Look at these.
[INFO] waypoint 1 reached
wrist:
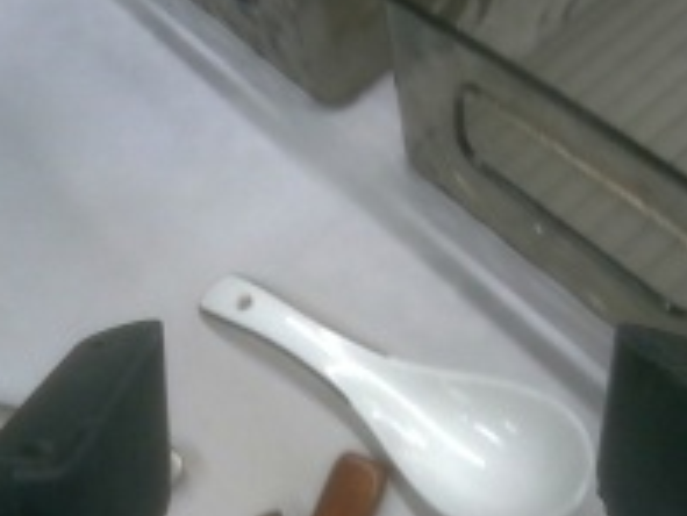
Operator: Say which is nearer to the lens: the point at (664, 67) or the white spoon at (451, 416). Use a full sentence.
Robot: Checking the point at (664, 67) against the white spoon at (451, 416), the one with less depth is the white spoon at (451, 416).
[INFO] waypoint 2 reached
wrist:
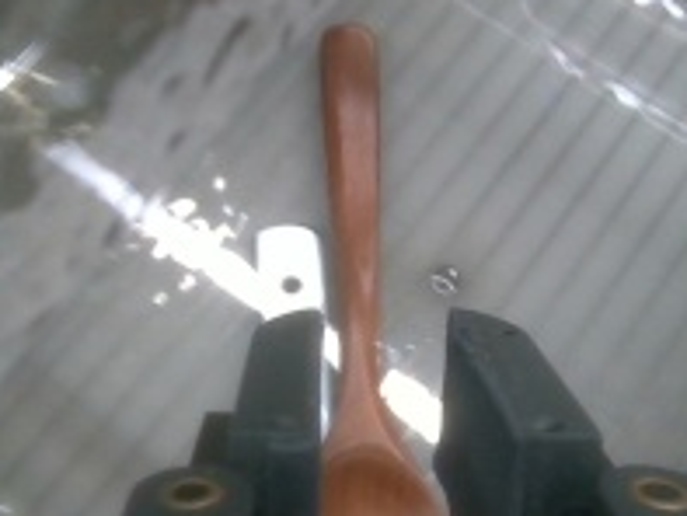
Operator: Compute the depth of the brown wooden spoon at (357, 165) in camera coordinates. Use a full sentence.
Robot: The distance between the camera and the brown wooden spoon at (357, 165) comes out to 0.202 meters.
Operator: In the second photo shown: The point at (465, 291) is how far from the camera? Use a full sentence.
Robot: The camera sees the point at (465, 291) at a depth of 0.199 meters.
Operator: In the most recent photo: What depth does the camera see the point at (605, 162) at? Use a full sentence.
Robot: The depth of the point at (605, 162) is 0.214 meters.
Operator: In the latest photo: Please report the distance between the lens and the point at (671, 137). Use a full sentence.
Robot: Seen from the camera, the point at (671, 137) lies at a depth of 0.218 meters.
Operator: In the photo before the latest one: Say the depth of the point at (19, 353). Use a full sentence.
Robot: From the lens, the point at (19, 353) is about 0.255 meters away.
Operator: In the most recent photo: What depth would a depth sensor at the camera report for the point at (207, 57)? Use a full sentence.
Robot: As far as I can tell, the point at (207, 57) is 0.186 meters from the camera.
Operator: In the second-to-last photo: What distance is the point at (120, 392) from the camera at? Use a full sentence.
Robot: From the lens, the point at (120, 392) is about 0.078 meters away.
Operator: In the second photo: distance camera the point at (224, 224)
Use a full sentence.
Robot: The estimated depth of the point at (224, 224) from the camera is 0.202 meters.
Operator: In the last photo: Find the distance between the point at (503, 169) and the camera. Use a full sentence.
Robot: The range from the camera to the point at (503, 169) is 0.211 meters.
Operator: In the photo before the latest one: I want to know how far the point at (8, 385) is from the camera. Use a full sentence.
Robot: The camera is separated from the point at (8, 385) by 0.249 meters.
